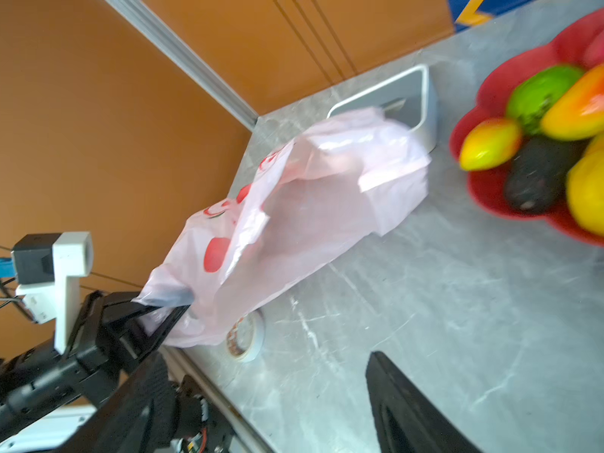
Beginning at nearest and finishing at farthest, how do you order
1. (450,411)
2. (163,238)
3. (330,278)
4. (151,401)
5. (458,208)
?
(151,401) < (450,411) < (458,208) < (330,278) < (163,238)

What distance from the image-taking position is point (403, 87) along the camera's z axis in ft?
1.387

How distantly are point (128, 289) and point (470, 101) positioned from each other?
0.838 m

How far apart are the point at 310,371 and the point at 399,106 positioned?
16.09 inches

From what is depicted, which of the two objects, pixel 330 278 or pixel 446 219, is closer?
pixel 446 219

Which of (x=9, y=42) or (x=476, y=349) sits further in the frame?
(x=9, y=42)

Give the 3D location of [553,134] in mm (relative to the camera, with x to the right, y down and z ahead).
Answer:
(247, -87, 286)

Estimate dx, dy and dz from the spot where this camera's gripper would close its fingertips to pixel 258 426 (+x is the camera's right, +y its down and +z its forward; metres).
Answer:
(-0.060, 0.259, 0.326)

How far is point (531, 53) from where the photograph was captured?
338mm

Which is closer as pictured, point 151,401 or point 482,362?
point 151,401

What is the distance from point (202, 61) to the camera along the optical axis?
2.384 ft

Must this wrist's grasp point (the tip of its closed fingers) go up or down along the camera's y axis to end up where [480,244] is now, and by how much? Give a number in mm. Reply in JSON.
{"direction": "up", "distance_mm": 28}

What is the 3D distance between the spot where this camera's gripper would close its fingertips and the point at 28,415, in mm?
245

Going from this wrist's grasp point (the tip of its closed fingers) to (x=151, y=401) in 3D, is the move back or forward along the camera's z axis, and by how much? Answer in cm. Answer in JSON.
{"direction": "back", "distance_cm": 1.9}

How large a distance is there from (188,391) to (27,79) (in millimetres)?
726

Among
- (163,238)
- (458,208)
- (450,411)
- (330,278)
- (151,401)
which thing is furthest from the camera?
(163,238)

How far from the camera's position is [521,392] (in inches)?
10.78

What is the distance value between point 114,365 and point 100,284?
20.88 inches

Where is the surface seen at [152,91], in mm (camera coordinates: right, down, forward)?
(-426, -359, 663)

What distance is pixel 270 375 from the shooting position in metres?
0.445

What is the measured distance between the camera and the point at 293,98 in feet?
2.533

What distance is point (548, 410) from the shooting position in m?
0.261

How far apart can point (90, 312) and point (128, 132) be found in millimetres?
579

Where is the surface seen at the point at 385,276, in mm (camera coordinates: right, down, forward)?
(117, 67, 390)

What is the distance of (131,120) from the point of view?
62.7 centimetres

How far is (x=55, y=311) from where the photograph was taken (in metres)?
0.185

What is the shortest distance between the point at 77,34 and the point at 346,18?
62.5 centimetres
